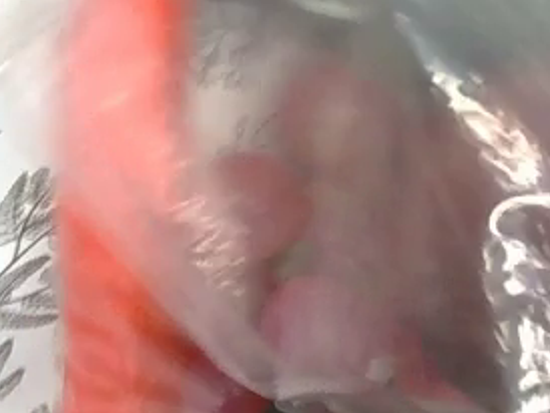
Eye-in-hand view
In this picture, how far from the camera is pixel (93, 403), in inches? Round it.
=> 6 inches
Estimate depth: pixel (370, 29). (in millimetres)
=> 159 millimetres
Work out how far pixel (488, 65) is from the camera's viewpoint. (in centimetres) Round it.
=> 17 centimetres
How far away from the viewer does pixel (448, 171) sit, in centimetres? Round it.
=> 16 centimetres
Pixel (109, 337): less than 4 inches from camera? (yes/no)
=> no
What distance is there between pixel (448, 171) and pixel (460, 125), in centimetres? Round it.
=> 1 centimetre
